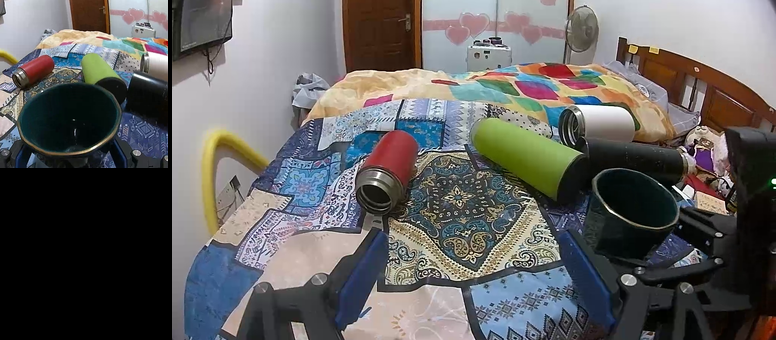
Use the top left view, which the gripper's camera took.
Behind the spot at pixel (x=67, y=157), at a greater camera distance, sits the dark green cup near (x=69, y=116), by 0.070 m.
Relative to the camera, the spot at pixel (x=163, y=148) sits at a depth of 0.123 m.
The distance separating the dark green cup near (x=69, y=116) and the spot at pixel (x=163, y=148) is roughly 0.146 m.
